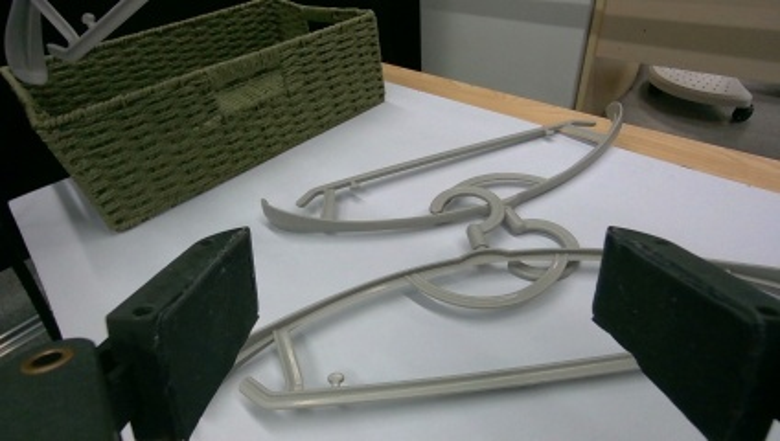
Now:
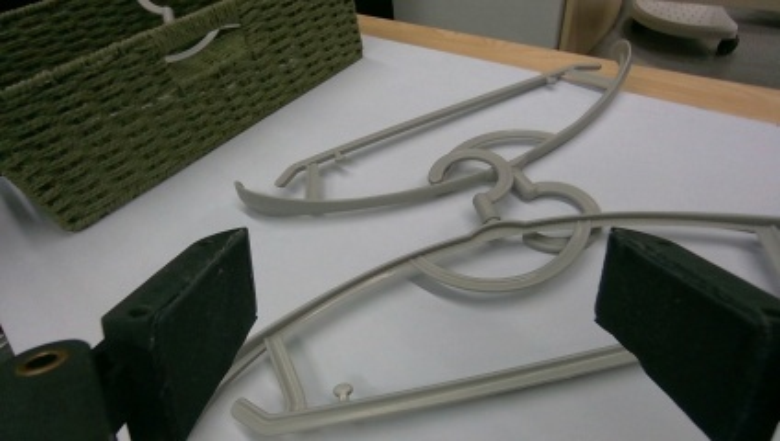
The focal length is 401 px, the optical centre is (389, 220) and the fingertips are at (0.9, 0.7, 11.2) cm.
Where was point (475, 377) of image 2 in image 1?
[452, 377]
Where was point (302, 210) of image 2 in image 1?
[317, 228]
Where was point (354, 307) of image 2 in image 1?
[353, 312]
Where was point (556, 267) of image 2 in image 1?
[533, 291]
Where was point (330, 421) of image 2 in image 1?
[322, 401]
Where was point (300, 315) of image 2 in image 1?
[307, 313]
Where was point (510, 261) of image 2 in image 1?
[494, 284]
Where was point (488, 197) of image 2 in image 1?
[480, 228]
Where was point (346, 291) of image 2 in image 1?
[348, 297]
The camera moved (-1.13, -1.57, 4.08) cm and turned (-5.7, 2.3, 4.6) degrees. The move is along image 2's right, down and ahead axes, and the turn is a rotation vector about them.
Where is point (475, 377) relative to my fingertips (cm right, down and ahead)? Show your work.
In image 1: (452, 377)
Lens distortion: small
Corrected for the turn = (452, 377) rotated by (5.7, -2.3, -4.6) degrees = (444, 327)
Disparity in y = 327 - 377 = -50 px
Pixels from centre = 327 - 220 = 107 px
Depth = (focal length * move down - pixels from centre * move ahead) / disparity = (401 * (-1.57) - 107 * 4.08) / (-50) = (-629.57 - 436.56) / (-50) = -1066.13 / (-50) = 21.3 cm
Right of the camera = (x - centre x) * depth / focal length = (475 - 389) * 21.3 / 401 = 4.6 cm
Down from the camera = (y - centre y) * depth / focal length = (377 - 220) * 21.3 / 401 = 8.3 cm
Offset = (right, down, depth) - fingertips = (4.6, 8.3, 21.3) - (0.9, 0.7, 11.2) = (3.7, 7.6, 10.1) cm
Between the fingers? no
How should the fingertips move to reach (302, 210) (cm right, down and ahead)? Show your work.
In image 1: (317, 228)
Lens distortion: small
Corrected for the turn = (317, 228) rotated by (5.7, -2.3, -4.6) degrees = (299, 194)
Disparity in y = 194 - 210 = -16 px
Pixels from centre = 194 - 220 = -26 px
Depth = (focal length * move down - pixels from centre * move ahead) / disparity = (401 * (-1.57) - (-26) * 4.08) / (-16) = (-629.57 - (-106.08)) / (-16) = -523.49 / (-16) = 32.7 cm
Right of the camera = (x - centre x) * depth / focal length = (302 - 389) * 32.7 / 401 = -7.1 cm
Down from the camera = (y - centre y) * depth / focal length = (210 - 220) * 32.7 / 401 = -0.8 cm
Offset = (right, down, depth) - fingertips = (-7.1, -0.8, 32.7) - (0.9, 0.7, 11.2) = (-8.0, -1.5, 21.5) cm
Between the fingers? no
